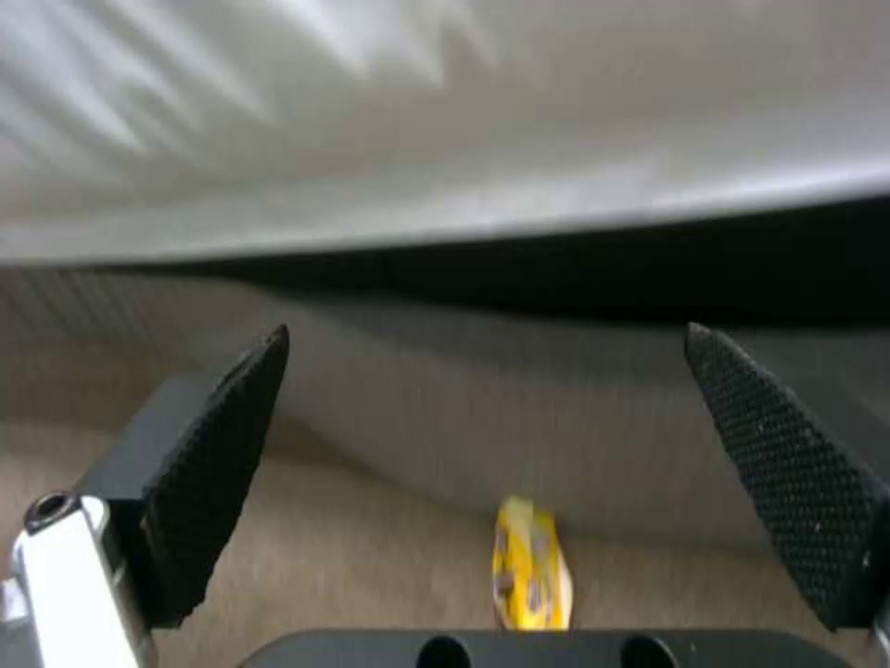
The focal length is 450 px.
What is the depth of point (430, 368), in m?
0.373
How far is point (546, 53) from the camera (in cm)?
20.7
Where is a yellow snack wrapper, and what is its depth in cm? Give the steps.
Position in the image: (529, 571)
Opposite edges: (492, 564), (565, 564)
Apparent span = 565 − 492 = 73 px
True span ≈ 7.2 cm
Depth = focal length × true span / apparent span = 450 × 7.2 / 73 = 44.4 cm
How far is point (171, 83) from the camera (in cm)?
24.9
